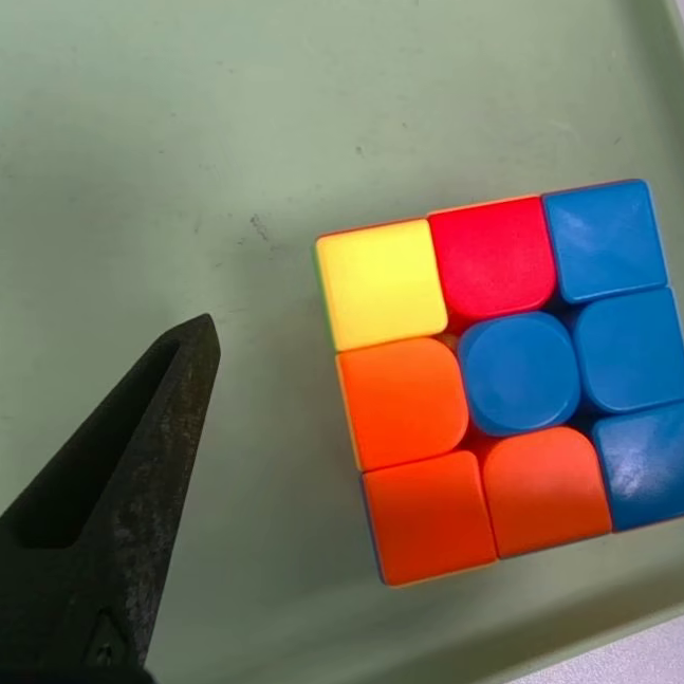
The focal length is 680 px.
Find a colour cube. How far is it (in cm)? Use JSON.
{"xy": [519, 383], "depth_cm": 10.7}
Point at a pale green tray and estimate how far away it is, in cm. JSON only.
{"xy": [6, 186], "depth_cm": 15.5}
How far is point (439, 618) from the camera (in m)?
0.16
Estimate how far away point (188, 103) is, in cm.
16.0
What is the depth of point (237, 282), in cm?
15.9
